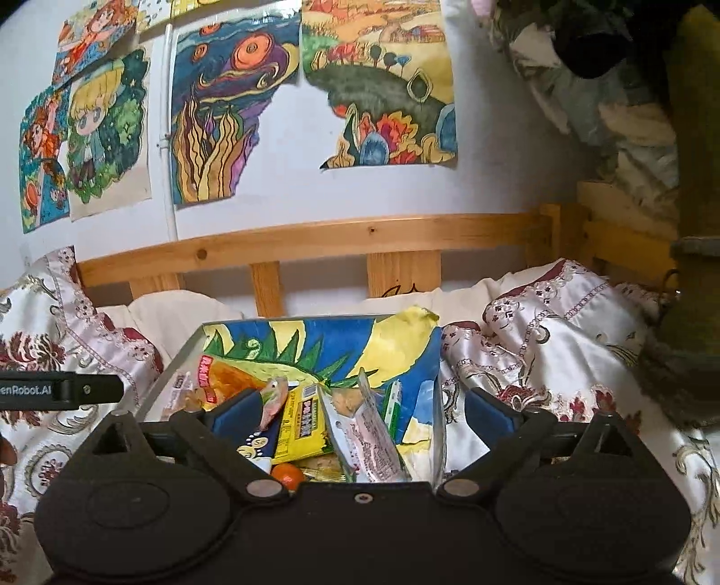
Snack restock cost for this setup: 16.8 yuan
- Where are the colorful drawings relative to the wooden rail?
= The drawings are on the wall above the wooden rail.
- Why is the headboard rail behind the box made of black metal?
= It isn't black metal; the rail is light brown wood.
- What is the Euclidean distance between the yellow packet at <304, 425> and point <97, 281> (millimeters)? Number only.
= 561
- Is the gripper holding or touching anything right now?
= No, it looks empty
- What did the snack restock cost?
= 16.8 yuan
